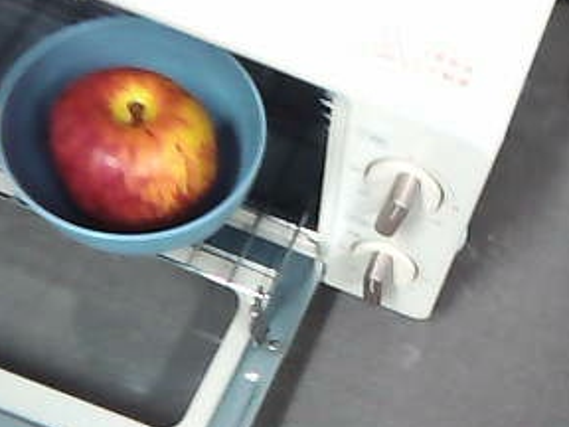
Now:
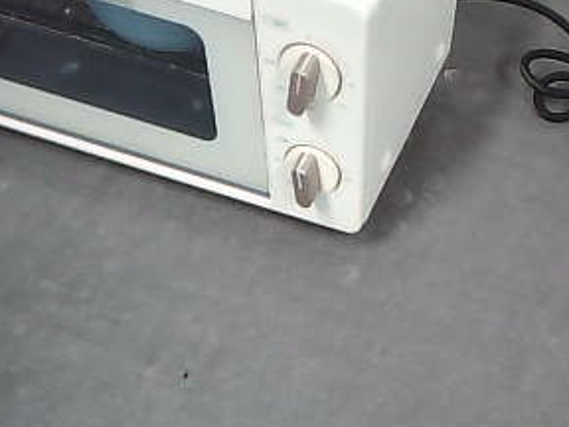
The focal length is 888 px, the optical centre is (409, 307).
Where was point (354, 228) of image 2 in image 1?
[422, 315]
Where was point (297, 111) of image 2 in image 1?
[387, 232]
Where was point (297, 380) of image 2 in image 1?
out of view
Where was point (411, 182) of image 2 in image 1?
[476, 236]
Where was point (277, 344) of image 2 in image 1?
out of view
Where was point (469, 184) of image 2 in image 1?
[541, 239]
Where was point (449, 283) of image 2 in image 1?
[519, 370]
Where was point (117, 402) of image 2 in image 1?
out of view
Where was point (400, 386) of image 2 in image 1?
out of view
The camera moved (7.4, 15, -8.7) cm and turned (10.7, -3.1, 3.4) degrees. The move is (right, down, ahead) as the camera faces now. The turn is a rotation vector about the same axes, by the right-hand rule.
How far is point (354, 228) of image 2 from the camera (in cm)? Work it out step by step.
Same point in image 1: (422, 315)
Lens distortion: small
With the camera's turn undone = (422, 315) rotated by (-10.7, 3.1, -3.4) degrees = (476, 481)
Shift in y = 481 - 228 = 253 px
Pixels from centre = 481 - 307 = 174 px
Depth = (focal length * move down - pixels from centre * move ahead) / shift = (888 * 15 - 174 * (-8.7)) / 253 = (13320 - (-1513.8)) / 253 = 14833.8 / 253 = 58.6 cm
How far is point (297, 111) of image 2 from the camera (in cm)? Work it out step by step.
Same point in image 1: (387, 232)
Lens distortion: small
With the camera's turn undone = (387, 232) rotated by (-10.7, 3.1, -3.4) degrees = (436, 398)
Shift in y = 398 - 111 = 287 px
Pixels from centre = 398 - 307 = 91 px
Depth = (focal length * move down - pixels from centre * move ahead) / shift = (888 * 15 - 91 * (-8.7)) / 287 = (13320 - (-791.7)) / 287 = 14111.7 / 287 = 49.2 cm
